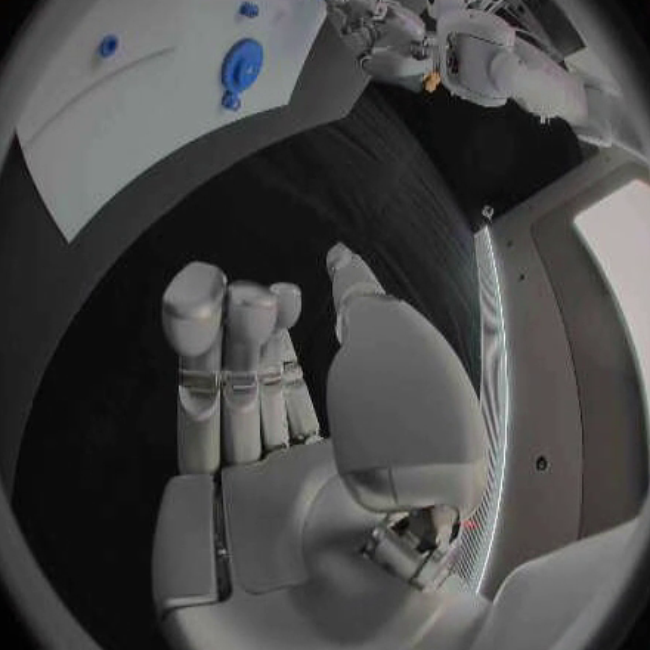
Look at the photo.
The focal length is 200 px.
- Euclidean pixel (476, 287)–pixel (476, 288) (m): 0.03
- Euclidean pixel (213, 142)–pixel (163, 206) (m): 0.11
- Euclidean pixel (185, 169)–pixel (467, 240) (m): 2.60
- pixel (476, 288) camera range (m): 1.60
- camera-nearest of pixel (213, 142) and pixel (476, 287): pixel (213, 142)
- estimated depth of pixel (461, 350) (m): 1.13
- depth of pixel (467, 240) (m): 1.91
